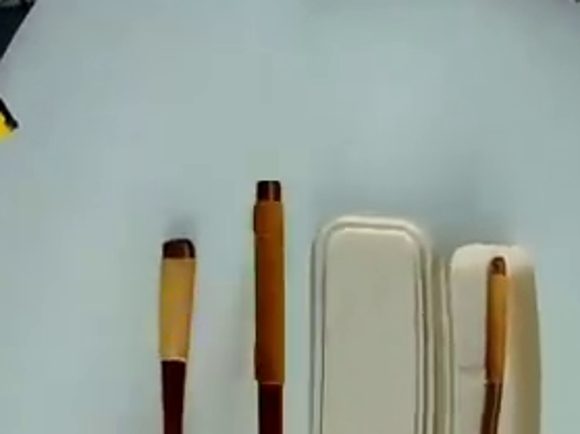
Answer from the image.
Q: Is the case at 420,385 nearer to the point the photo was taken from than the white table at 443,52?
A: Yep
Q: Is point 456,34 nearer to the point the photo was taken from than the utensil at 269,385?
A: Nope
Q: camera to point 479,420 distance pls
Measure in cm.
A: 18.3 cm
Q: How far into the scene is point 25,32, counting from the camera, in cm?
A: 24.2 cm
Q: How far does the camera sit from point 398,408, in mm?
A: 184 mm
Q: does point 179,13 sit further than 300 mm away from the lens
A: Nope
